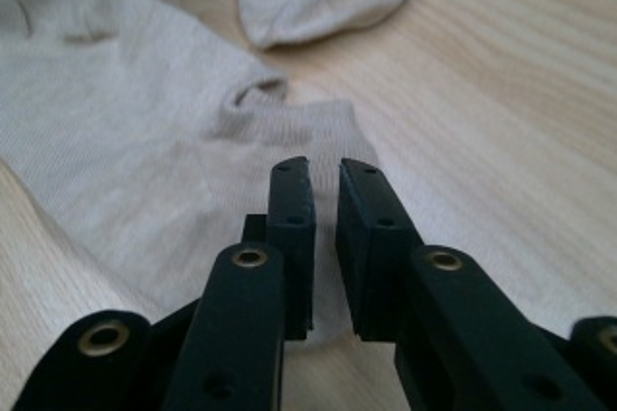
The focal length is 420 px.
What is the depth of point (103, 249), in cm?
11.0
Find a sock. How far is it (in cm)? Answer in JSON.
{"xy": [137, 122], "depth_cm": 12.6}
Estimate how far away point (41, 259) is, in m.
0.124
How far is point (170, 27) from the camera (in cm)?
14.7
